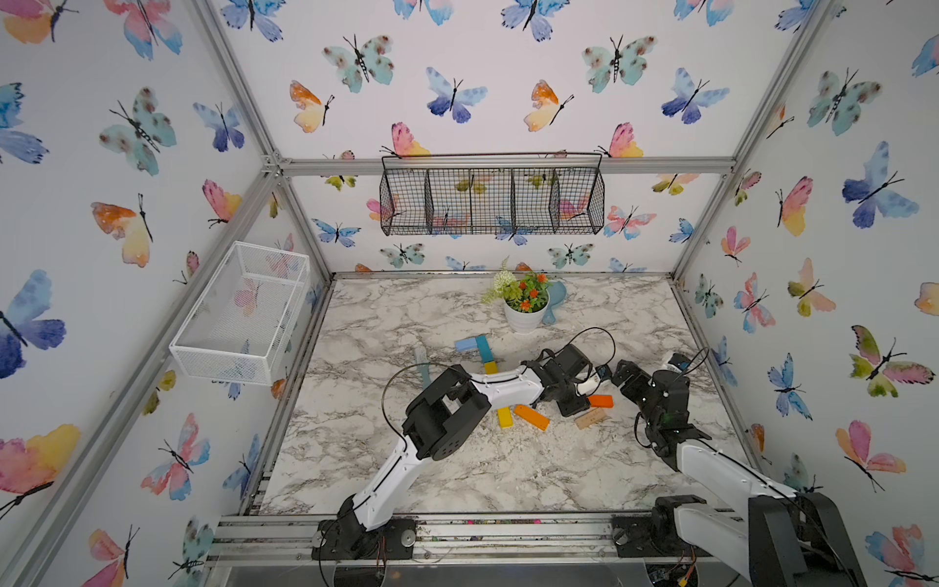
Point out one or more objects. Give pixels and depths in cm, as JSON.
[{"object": "white pot with flowers", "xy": [525, 298], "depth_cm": 98.9}]
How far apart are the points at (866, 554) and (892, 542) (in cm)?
5.8
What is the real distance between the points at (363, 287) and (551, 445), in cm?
76.1
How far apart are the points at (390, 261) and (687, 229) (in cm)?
95.5
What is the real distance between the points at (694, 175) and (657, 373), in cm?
61.9
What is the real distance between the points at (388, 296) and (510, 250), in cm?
42.1
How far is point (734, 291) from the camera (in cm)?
99.1
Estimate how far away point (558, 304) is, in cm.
114.0
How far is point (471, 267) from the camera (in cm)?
127.7
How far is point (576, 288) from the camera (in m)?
1.206
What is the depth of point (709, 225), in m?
1.083
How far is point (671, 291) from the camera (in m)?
1.201
